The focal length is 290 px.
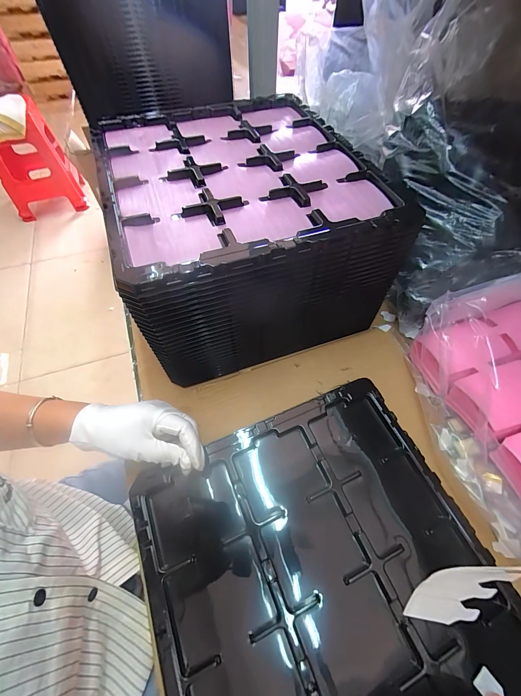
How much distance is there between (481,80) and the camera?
1.734ft

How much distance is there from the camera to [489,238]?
38.0cm

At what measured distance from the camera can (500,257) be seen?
1.256 feet

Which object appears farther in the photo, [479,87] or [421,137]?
[479,87]

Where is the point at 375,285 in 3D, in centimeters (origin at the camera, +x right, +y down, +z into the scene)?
(15.8, -8.5, 39.5)

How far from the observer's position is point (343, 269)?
1.148 ft

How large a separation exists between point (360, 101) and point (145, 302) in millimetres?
548

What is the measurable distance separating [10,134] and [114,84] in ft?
4.615

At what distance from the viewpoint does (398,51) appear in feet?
1.811

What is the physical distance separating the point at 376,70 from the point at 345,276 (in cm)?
43.1

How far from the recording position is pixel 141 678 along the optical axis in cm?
32.5

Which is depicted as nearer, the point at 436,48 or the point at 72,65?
the point at 436,48

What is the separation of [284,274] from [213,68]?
68.9cm

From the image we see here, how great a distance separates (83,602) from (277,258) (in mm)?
416

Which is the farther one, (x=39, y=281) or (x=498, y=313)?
(x=39, y=281)

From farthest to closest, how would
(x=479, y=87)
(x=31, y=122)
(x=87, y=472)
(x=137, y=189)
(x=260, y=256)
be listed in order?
(x=31, y=122) → (x=479, y=87) → (x=87, y=472) → (x=137, y=189) → (x=260, y=256)

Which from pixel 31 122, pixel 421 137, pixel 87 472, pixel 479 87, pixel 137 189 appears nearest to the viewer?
pixel 137 189

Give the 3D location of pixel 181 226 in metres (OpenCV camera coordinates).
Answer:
(-0.088, -0.134, 0.320)

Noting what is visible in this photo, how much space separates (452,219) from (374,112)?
261 millimetres

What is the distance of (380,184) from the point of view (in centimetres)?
35.8

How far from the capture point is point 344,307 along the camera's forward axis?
0.412 metres

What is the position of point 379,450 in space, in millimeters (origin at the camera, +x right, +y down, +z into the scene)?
(157, 135, 374)

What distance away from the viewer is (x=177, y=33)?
2.037 ft
